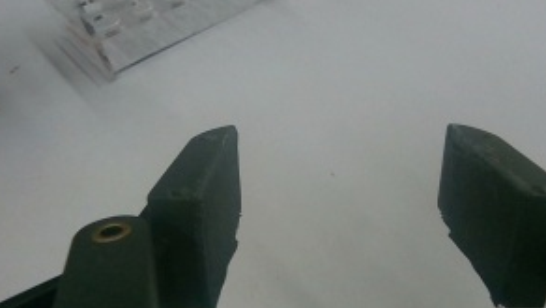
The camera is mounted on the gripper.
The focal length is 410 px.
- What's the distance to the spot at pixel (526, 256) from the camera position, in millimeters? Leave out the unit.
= 72
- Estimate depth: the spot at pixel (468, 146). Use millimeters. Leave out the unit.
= 87
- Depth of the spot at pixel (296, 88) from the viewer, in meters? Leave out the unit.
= 0.260
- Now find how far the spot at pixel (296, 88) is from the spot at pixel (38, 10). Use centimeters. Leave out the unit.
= 23.4
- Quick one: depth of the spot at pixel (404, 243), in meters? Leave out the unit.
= 0.183
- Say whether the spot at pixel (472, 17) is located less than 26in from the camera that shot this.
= yes
